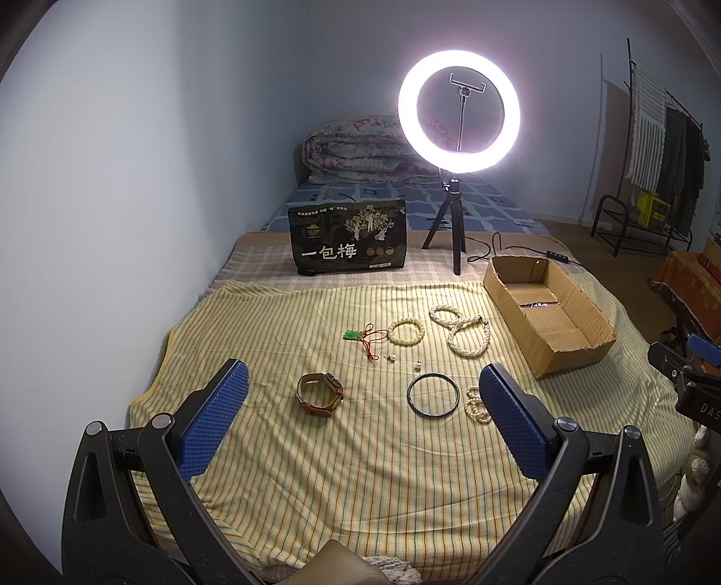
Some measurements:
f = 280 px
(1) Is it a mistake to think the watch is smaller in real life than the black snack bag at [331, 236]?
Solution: No
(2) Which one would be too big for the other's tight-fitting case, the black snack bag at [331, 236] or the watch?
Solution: The black snack bag
